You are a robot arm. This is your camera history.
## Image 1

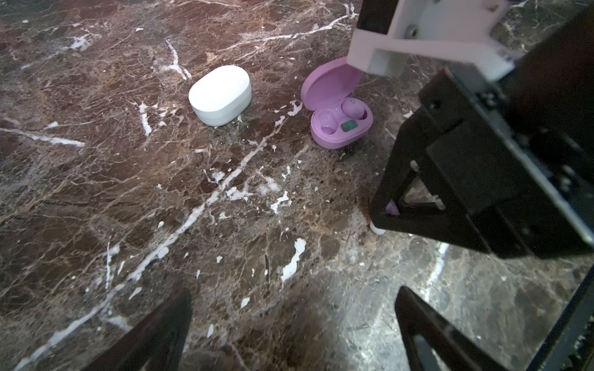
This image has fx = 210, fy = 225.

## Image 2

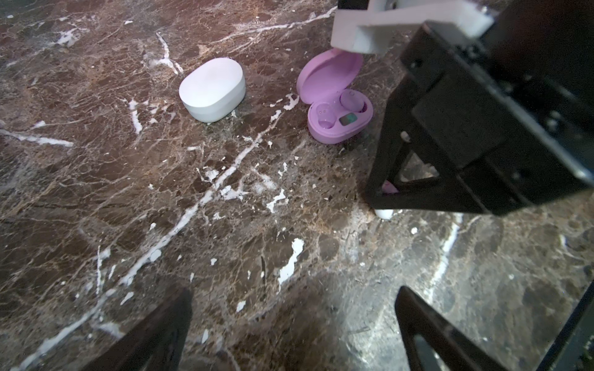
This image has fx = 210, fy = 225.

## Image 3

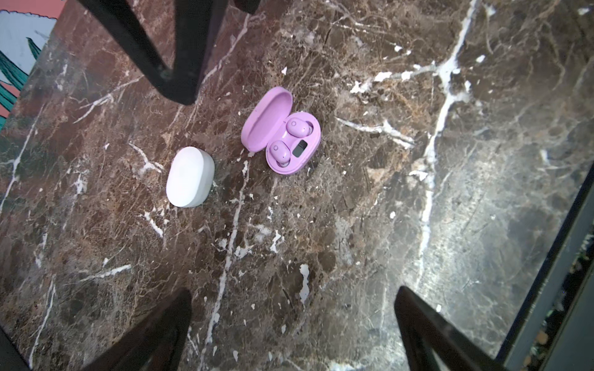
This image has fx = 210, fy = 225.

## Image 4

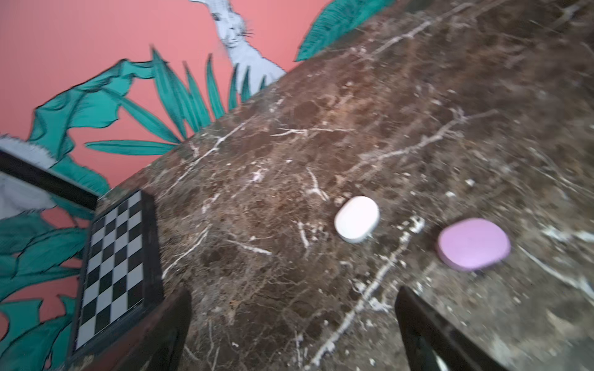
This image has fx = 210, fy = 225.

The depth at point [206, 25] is 45 cm.
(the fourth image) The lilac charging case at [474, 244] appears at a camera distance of 21 cm.
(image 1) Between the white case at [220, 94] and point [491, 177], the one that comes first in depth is point [491, 177].
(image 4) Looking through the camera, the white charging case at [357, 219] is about 26 cm away.
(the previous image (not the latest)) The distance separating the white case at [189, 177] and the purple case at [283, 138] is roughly 10 cm.
